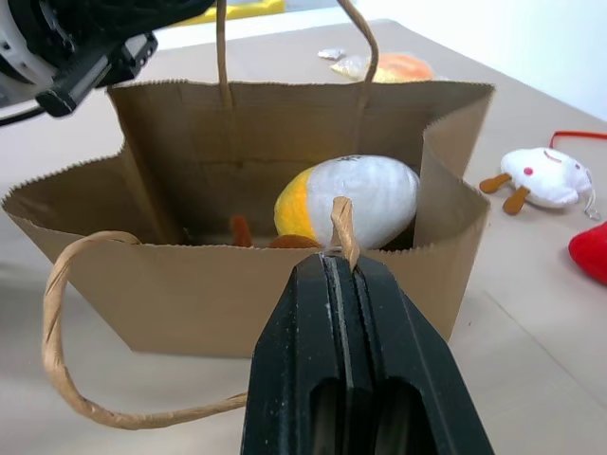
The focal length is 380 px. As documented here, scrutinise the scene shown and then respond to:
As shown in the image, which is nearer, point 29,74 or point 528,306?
point 29,74

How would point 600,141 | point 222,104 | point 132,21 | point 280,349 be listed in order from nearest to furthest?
point 280,349, point 132,21, point 222,104, point 600,141

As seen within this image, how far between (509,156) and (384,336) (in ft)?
1.324

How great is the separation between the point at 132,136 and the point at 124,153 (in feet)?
0.057

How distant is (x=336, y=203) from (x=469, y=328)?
217mm

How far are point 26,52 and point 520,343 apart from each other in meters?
0.342

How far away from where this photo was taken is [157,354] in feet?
0.821

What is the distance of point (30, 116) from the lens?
267mm

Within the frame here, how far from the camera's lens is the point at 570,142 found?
1.519ft

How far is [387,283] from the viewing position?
0.073 meters

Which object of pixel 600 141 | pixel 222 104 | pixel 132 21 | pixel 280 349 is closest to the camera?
pixel 280 349

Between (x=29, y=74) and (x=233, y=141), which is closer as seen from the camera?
(x=29, y=74)

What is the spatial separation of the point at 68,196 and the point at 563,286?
362 millimetres

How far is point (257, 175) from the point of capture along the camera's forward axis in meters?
0.272

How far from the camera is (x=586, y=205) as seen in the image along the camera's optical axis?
37.4 centimetres

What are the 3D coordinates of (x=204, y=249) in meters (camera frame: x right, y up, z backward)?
(-0.036, -0.008, -0.147)

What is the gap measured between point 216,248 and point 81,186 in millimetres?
119

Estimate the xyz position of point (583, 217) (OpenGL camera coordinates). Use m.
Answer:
(0.279, 0.011, -0.362)

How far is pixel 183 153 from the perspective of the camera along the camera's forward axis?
0.260 m

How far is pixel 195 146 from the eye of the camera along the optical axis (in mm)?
257

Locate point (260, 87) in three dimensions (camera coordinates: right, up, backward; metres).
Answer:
(-0.024, 0.090, -0.239)

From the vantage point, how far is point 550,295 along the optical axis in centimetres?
29.5

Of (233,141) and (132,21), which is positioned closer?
(132,21)
